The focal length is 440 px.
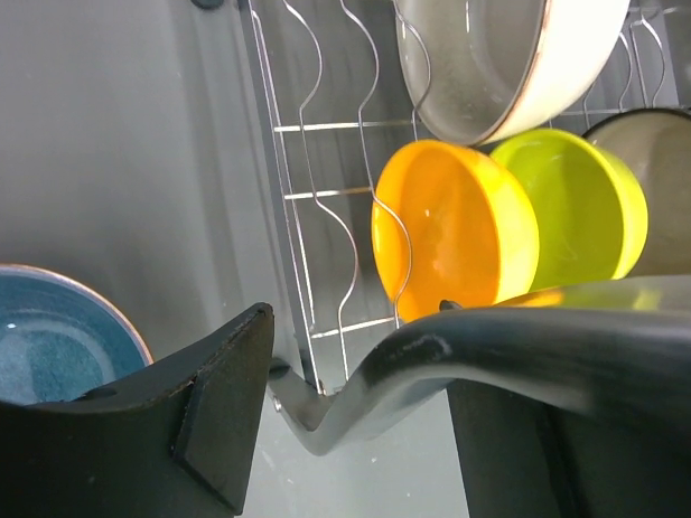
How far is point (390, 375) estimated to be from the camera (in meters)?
0.099

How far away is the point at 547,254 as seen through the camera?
0.878ft

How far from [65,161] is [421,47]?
23.5 cm

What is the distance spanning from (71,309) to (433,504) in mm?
283

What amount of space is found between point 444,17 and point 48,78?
0.246 m

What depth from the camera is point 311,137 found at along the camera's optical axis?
30.9cm

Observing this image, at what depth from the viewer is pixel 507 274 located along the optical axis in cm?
19.3

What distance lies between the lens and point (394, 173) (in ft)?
0.842

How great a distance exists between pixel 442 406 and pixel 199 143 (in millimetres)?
258

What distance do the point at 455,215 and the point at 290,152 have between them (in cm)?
12.6

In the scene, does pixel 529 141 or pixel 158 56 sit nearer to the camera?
pixel 529 141

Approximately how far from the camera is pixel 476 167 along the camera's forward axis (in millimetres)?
204

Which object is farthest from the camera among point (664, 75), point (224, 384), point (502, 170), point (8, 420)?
point (664, 75)

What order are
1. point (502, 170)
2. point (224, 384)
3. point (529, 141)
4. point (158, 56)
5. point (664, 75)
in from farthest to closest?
point (664, 75) > point (158, 56) > point (529, 141) > point (502, 170) > point (224, 384)

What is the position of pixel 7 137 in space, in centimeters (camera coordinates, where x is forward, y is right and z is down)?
(25.2, -19.5, -7.0)

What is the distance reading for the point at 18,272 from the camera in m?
0.196

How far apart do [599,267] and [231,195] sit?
226mm

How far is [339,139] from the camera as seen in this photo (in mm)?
316

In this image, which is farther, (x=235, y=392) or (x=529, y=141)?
(x=529, y=141)

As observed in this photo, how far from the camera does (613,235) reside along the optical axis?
22.6 centimetres

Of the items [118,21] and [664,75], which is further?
[664,75]

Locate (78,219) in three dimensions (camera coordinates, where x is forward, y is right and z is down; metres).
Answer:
(0.261, -0.159, -0.024)

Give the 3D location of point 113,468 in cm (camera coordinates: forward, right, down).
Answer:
(5.7, -3.0, 2.8)
